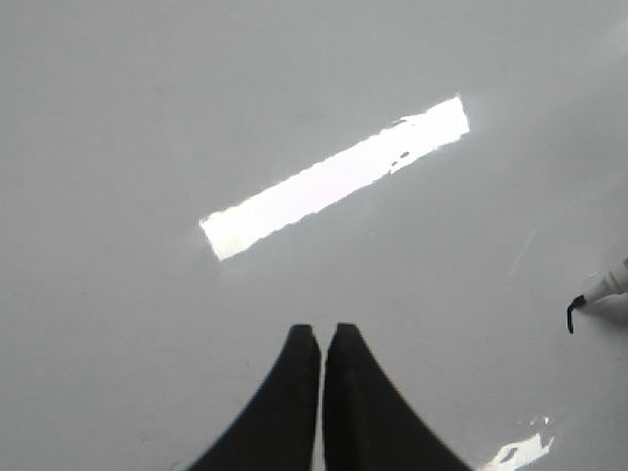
Prompt: Estimate how far from the lens the spot at pixel (323, 235) is. (in mm) Roughly is fine. Tell me briefly.
Response: Looks like 314 millimeters.

Prompt: Say the depth of the spot at pixel (509, 293). (in mm) Roughly is fine. Tell me briefly.
Response: Looks like 304 millimeters.

Prompt: I want to know how far the spot at pixel (456, 261) is from the spot at pixel (323, 235). (in mm) Roughly is fine. Tell me briefly.
Response: 73 millimeters or so.

Prompt: If you stretched a string from the spot at pixel (509, 293) straight to the spot at pixel (129, 126), how long would it be? (in mm) Roughly is fine. Tell me briefly.
Response: Roughly 235 millimeters in a straight line.

Prompt: what is distance of the spot at pixel (362, 143) to the camera
(in mm) Roughly is fine. Tell me briefly.
Response: Close to 338 millimeters.

Prompt: Need the farther of the spot at pixel (608, 419) and the spot at pixel (129, 126) from the camera. Answer in a sentence.
Response: The spot at pixel (129, 126) lies farther out.

Prompt: Give the depth of the spot at pixel (44, 364) relative to the camera. (in mm) Roughly is fine. Answer in a sentence.
Response: It's roughly 283 millimeters from the lens.

